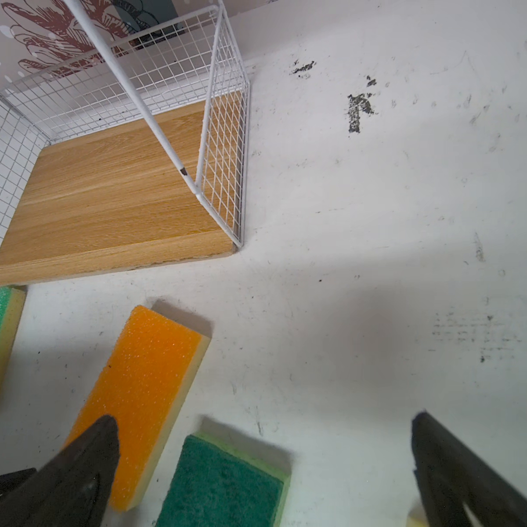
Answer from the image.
Judging by the photo, is the orange sponge located at (144, 381) more to the left or more to the right than the green sponge located at (226, 489)?
A. right B. left
B
The orange sponge located at (144, 381) won't move. To reach it, does the green sponge located at (226, 489) go up or down in the image?
A. up B. down
A
